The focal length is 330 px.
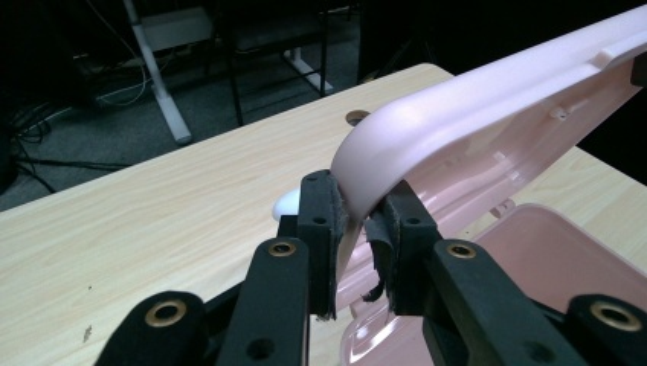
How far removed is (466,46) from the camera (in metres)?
1.307

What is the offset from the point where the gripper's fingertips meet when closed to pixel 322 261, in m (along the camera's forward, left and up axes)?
(-0.035, 0.010, -0.011)

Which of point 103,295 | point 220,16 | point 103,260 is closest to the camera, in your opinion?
point 103,295

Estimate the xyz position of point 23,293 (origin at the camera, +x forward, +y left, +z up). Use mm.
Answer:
(347, 316, -117)

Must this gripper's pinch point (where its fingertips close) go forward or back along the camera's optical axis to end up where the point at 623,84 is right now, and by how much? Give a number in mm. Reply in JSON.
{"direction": "forward", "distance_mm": 89}

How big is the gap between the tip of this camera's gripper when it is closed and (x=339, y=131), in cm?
43.6

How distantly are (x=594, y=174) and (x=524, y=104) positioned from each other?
0.516 m

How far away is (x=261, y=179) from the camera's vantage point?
46.4cm

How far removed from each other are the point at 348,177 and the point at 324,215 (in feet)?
0.064

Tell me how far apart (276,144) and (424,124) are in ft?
1.462

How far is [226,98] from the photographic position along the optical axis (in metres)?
1.698

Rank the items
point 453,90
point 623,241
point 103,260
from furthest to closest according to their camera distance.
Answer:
point 623,241 → point 103,260 → point 453,90

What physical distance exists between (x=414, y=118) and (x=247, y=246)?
0.339 m

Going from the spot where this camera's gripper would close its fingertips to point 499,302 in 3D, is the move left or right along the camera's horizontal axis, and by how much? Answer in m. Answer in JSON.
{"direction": "right", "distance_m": 0.020}

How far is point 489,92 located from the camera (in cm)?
9.0

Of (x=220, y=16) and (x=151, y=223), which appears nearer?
(x=151, y=223)

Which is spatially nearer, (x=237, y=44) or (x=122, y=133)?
(x=237, y=44)

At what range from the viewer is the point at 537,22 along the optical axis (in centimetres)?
103.0

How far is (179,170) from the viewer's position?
473mm

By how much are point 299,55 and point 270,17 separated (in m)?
0.648

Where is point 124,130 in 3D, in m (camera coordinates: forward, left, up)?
(1.508, 0.912, 0.242)

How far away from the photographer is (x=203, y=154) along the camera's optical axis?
1.625ft

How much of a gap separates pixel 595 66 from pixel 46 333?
458 millimetres

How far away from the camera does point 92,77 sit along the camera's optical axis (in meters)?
1.733

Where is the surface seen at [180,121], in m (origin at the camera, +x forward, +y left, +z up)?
(1.510, 0.652, 0.283)

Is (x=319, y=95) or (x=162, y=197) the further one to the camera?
(x=319, y=95)

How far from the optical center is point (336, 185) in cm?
9.9
